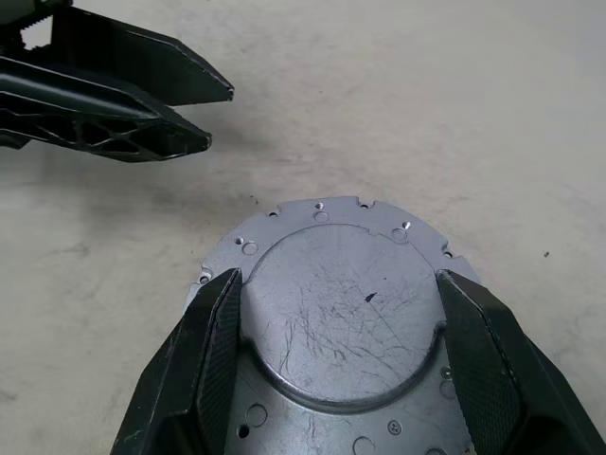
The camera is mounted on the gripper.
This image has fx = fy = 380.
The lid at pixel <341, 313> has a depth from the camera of 10.0 centimetres.
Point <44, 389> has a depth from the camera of 11.0 centimetres.
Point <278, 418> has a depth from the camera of 8.6 centimetres.
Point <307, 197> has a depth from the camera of 16.2 centimetres.
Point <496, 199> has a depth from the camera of 15.6 centimetres.
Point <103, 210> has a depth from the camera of 15.2 centimetres.
